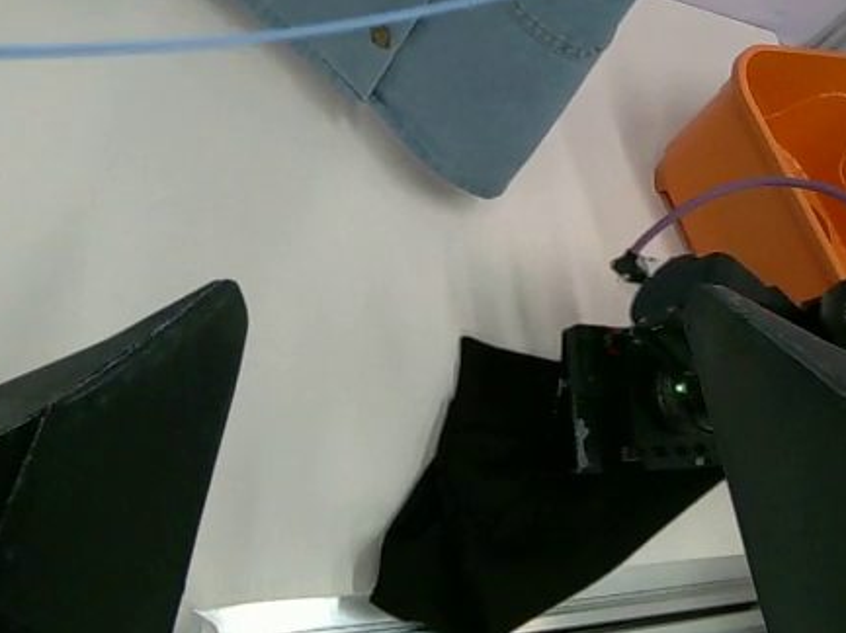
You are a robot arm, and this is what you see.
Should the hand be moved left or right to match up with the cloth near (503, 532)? right
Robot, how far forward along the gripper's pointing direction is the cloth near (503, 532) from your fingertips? about 8.9 centimetres
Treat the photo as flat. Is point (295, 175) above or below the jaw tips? above
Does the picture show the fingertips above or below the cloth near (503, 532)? above
